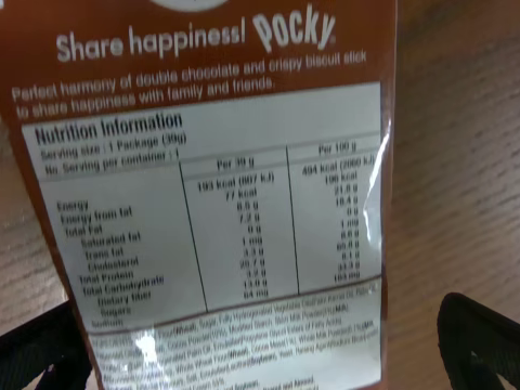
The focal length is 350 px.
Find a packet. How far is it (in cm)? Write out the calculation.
Location: (197, 109)
Edges: (29, 195), (388, 195)
Size in pixels = 388 - 29 = 359 px
Physical size ~ 7.3 cm
Distance from the camera = focal length * physical size / size in pixels = 350 * 7.3 / 359 = 7.1 cm
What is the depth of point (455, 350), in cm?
8.7
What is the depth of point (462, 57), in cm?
9.4
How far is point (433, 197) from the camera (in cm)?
10.6
